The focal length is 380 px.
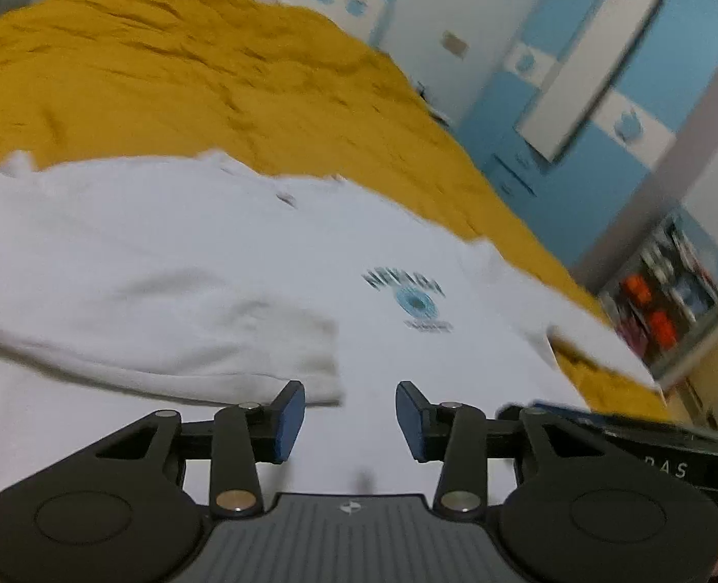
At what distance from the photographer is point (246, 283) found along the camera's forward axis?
11.52 inches

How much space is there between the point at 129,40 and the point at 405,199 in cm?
85.9

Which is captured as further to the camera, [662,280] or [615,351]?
[662,280]

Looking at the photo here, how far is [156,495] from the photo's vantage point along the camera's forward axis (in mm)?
55

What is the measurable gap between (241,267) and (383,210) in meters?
0.257

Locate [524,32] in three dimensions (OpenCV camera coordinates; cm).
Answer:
(102.2, -158.9, 178.2)

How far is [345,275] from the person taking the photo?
0.364 metres

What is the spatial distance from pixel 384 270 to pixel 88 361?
296 millimetres

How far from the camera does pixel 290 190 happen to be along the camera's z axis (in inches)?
17.90

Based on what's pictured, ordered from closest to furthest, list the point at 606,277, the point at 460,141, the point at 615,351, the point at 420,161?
the point at 615,351 → the point at 420,161 → the point at 606,277 → the point at 460,141

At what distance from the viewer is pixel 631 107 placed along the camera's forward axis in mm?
1211

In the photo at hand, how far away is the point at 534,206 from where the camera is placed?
173.4 cm

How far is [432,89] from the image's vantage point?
1.987 m

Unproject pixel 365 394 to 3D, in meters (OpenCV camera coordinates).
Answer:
(0.004, 0.071, 0.259)

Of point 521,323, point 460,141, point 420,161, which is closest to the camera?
point 521,323

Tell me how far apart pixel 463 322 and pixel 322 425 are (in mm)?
219

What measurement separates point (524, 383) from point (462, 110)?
222.4 centimetres

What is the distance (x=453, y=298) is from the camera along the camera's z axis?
0.419m

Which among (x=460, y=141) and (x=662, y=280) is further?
(x=460, y=141)

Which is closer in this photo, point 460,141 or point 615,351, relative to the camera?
point 615,351

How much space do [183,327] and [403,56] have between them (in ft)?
6.811

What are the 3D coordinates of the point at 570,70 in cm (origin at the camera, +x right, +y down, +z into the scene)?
(109.2, -113.4, 150.2)

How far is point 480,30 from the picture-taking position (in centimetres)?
177.4
